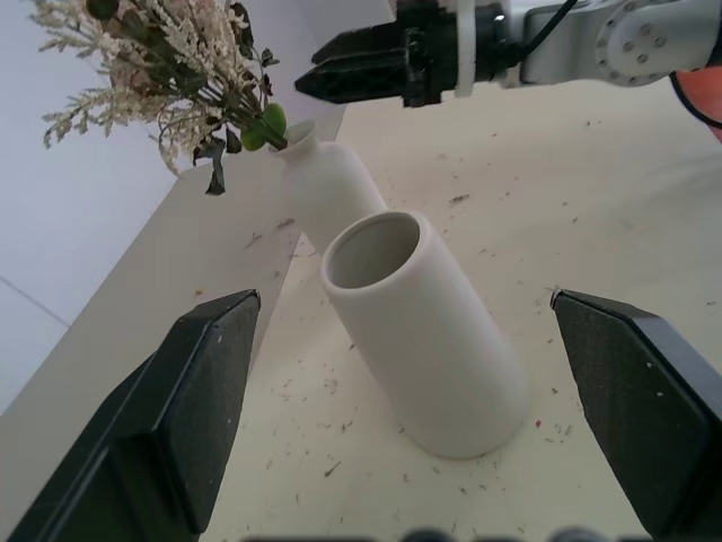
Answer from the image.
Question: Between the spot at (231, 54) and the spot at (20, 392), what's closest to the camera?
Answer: In this photo, of the spot at (231, 54) and the spot at (20, 392), the one closer to the camera is the spot at (231, 54).

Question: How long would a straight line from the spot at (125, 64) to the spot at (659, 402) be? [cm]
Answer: Measured in 3D, the distance from the spot at (125, 64) to the spot at (659, 402) is 30.4 centimeters.

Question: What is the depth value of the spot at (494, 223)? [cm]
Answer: The estimated depth of the spot at (494, 223) from the camera is 38.1 centimeters.

